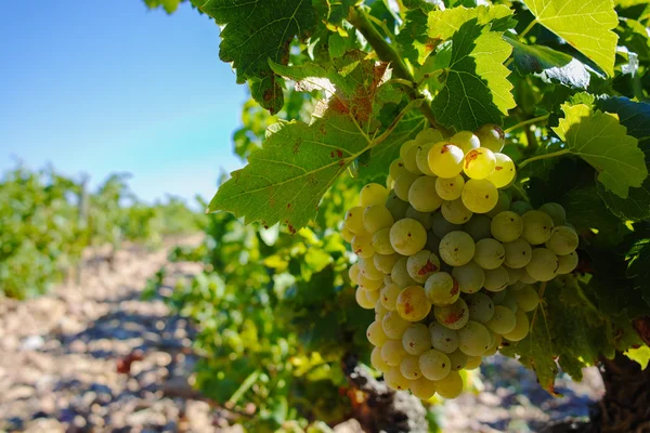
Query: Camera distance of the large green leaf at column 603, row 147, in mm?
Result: about 323 millimeters
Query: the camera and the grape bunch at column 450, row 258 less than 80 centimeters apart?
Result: yes
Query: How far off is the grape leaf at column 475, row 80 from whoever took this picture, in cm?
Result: about 33.3 centimeters
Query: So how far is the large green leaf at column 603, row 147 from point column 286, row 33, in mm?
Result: about 164 millimeters
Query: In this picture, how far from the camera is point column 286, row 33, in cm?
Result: about 35.4 centimeters
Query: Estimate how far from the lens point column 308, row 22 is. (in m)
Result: about 0.354 meters
